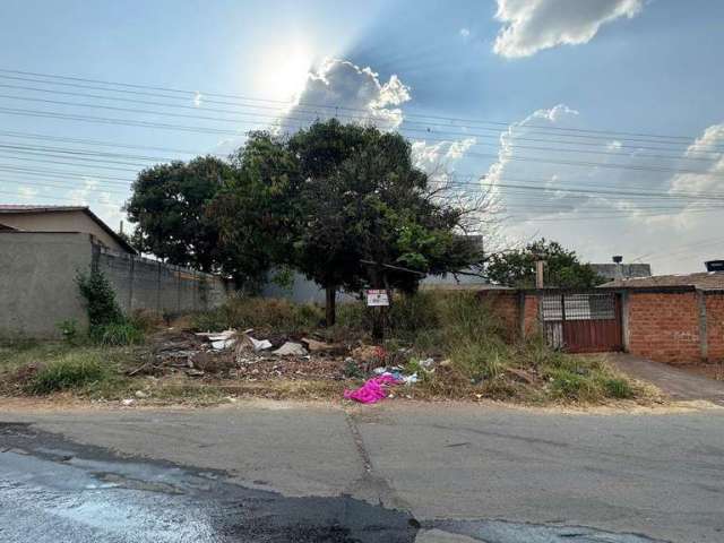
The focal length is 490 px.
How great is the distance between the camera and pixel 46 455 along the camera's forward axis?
16.5 feet

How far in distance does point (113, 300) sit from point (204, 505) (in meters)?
10.7

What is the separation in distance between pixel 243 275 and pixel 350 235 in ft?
68.9

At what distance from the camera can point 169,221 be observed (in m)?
29.0

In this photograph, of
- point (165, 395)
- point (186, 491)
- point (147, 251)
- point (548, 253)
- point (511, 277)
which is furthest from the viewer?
point (548, 253)

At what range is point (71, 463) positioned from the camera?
479 cm

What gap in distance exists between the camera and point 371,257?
43.4ft

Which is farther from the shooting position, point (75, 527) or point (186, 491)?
point (186, 491)

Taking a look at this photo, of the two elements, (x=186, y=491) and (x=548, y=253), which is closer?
(x=186, y=491)

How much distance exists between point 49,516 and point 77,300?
10447 mm

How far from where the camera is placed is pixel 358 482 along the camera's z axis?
439 centimetres

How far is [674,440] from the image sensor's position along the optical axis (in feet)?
19.9

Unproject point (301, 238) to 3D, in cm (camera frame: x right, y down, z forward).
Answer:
(-177, -98, 1429)

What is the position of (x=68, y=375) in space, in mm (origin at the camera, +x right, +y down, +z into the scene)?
(-4831, 1704, 8039)

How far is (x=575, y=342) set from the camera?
12.5 meters

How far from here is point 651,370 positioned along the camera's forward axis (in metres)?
10.7

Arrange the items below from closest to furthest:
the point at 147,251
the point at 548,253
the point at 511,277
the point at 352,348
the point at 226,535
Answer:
1. the point at 226,535
2. the point at 352,348
3. the point at 511,277
4. the point at 147,251
5. the point at 548,253

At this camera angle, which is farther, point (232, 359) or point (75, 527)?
point (232, 359)

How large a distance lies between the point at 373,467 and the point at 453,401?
342 cm

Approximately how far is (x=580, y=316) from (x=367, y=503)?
1035 centimetres

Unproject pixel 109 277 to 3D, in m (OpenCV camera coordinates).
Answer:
(-7.02, 0.17, 13.55)

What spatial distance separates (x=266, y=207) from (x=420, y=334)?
6328 millimetres

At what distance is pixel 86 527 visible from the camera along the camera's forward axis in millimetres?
3438
